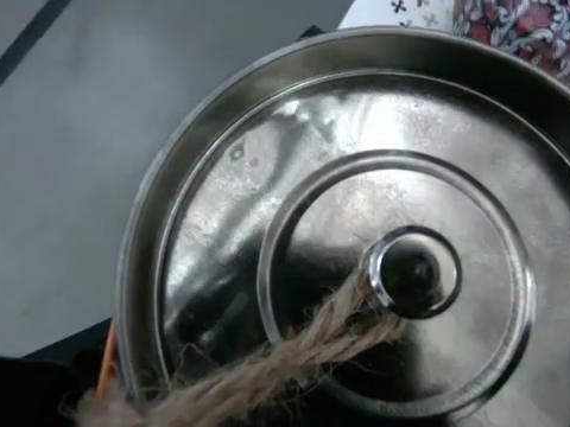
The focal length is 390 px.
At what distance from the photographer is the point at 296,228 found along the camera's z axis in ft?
0.437

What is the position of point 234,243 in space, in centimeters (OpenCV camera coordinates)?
(-1.7, 1.0, 13.2)

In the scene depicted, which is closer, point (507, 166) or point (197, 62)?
point (507, 166)

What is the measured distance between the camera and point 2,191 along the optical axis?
1.248 metres

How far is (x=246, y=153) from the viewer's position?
137 millimetres

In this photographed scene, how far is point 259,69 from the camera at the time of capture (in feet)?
0.422

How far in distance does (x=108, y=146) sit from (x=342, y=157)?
128.0 cm

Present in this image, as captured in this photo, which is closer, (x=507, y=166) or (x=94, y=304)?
(x=507, y=166)

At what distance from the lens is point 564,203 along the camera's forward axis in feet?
0.409

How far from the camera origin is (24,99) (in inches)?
52.61

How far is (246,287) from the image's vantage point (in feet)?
0.421

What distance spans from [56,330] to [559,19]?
1.289 m

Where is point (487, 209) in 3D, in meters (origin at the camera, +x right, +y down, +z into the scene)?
(0.072, -0.001, 0.129)

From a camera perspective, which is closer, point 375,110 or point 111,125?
point 375,110

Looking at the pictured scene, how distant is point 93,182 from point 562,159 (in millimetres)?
1303

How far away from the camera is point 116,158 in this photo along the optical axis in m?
1.253

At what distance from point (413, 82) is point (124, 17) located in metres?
1.547
